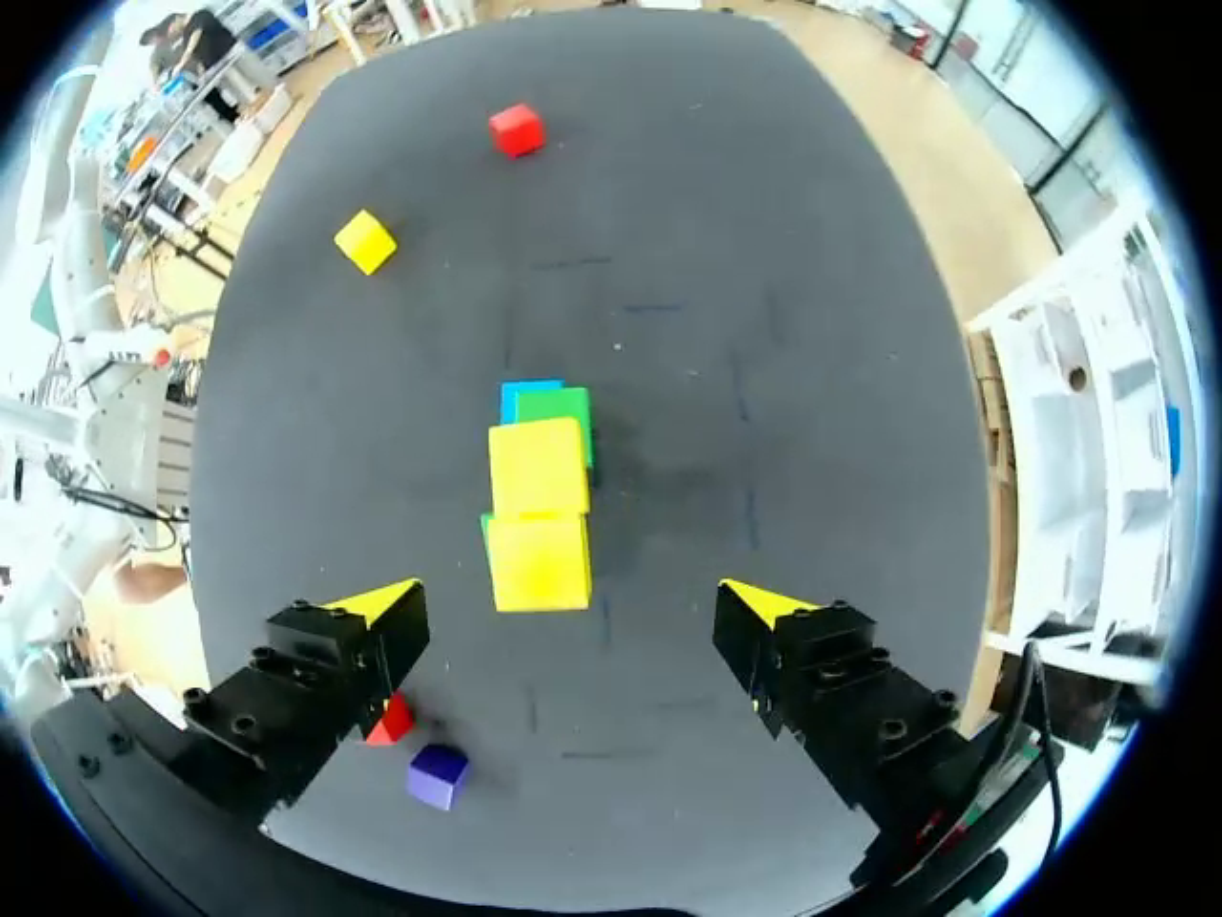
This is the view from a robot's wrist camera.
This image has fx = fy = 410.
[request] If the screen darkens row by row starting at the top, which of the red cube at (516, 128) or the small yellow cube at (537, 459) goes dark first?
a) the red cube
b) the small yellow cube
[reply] a
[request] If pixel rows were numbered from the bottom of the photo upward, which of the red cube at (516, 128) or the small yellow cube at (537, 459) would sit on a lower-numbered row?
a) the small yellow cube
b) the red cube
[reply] a
